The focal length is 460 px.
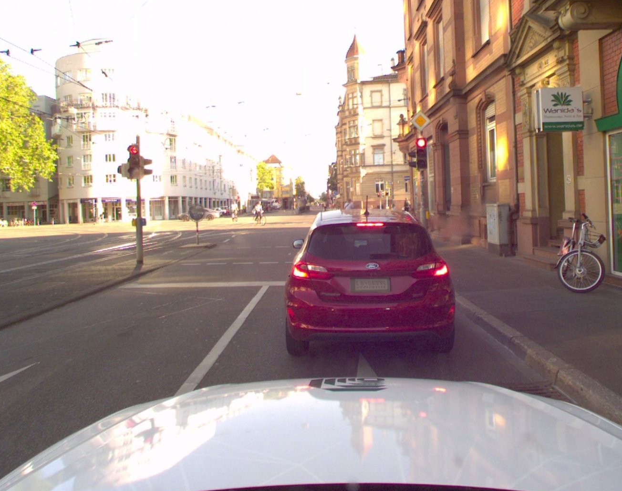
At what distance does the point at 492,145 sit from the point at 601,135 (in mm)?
6277

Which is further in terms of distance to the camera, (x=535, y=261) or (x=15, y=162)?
(x=15, y=162)

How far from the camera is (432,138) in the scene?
17.3m

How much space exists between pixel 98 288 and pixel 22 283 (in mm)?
2002

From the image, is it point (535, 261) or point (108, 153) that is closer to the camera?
point (535, 261)

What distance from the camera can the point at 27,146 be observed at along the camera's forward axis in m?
59.5

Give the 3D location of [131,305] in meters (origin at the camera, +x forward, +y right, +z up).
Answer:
(7.40, -2.72, -0.88)

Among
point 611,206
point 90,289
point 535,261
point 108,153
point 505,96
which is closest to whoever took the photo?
point 611,206

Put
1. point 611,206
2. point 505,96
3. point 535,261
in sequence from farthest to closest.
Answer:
point 505,96 > point 535,261 > point 611,206

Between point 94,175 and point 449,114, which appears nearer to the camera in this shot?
point 449,114

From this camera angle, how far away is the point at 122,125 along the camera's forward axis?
6379 centimetres

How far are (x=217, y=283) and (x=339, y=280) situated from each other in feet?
17.5

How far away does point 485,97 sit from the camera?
12.3 m

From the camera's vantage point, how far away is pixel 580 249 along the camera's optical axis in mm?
6852

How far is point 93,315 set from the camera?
269 inches

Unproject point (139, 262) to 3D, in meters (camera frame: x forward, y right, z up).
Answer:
(12.41, -4.41, -0.38)

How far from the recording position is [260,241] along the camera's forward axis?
62.4ft

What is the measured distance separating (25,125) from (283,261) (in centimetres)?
7385

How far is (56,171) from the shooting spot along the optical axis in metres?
68.9

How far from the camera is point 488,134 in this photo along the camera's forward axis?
42.7 feet

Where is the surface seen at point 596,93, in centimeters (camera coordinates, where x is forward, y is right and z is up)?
(703, 463, 243)

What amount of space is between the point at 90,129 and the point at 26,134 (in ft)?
23.3

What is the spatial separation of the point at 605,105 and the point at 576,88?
1.71ft
